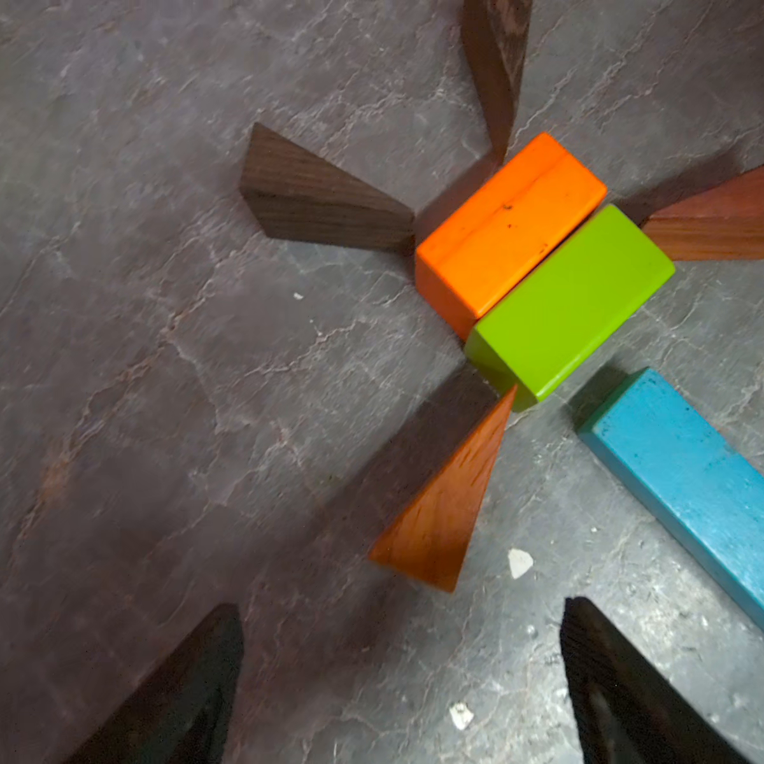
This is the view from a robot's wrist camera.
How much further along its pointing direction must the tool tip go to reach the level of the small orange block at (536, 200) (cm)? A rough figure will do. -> 9cm
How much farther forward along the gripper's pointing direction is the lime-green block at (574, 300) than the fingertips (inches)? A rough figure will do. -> 3in
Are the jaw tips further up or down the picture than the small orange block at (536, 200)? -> down
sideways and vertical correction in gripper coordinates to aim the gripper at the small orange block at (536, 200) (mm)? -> 43mm right, 74mm up
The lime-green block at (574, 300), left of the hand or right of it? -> right
